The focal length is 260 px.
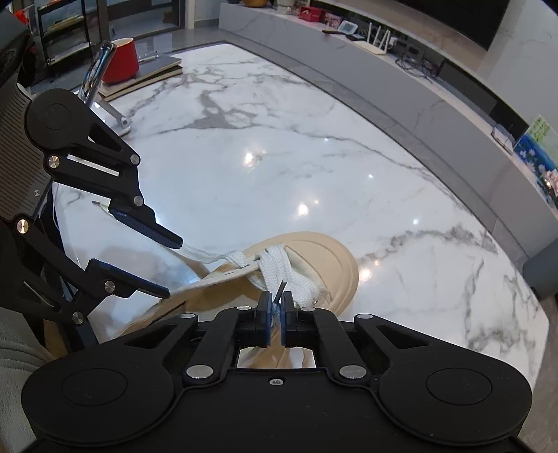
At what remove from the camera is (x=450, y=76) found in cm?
113.2

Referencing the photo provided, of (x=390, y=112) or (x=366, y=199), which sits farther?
(x=390, y=112)

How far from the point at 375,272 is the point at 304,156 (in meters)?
0.207

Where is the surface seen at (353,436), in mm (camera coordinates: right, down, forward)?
(14, 37, 36)

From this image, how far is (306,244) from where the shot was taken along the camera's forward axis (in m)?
0.241

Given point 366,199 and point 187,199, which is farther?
point 366,199

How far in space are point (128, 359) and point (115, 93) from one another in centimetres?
60.9

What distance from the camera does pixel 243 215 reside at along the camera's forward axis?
32.3 centimetres

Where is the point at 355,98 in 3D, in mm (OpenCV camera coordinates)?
(504, -864, 1455)

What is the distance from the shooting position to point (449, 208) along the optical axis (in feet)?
1.299

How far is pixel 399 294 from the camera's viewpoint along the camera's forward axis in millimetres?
294

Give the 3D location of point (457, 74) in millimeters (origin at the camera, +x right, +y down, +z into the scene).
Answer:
(1109, -976, 1084)

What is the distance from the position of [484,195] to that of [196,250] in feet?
4.906

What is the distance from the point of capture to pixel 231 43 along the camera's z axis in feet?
6.128

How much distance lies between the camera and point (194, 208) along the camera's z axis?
12.50 inches

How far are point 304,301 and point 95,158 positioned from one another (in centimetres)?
16.5

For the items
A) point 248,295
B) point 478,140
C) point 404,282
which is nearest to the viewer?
point 248,295

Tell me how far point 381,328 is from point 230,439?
0.065m

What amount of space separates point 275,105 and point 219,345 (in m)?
0.494

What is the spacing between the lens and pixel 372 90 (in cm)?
135.6

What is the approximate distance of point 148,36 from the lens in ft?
6.653

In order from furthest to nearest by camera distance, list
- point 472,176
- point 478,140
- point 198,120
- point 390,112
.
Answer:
point 390,112
point 472,176
point 478,140
point 198,120

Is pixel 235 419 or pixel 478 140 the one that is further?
pixel 478 140
